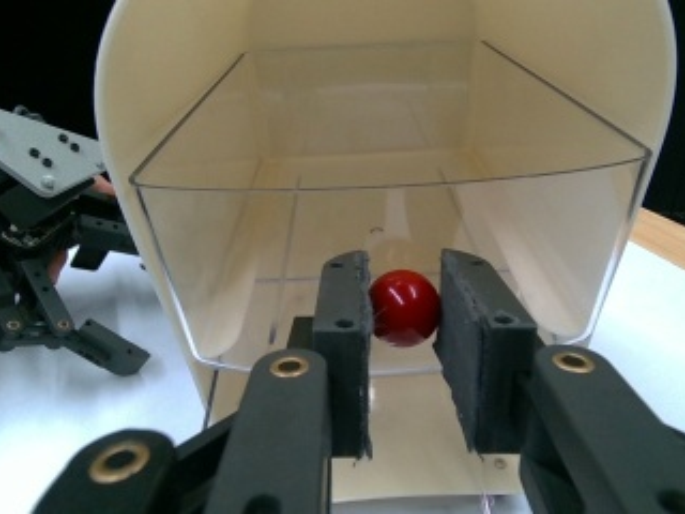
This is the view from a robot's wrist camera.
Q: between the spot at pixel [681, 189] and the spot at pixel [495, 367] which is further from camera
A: spot at pixel [681, 189]
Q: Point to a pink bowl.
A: Can't see any pink bowl.
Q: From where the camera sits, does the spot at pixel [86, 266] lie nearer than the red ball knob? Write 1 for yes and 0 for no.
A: 0
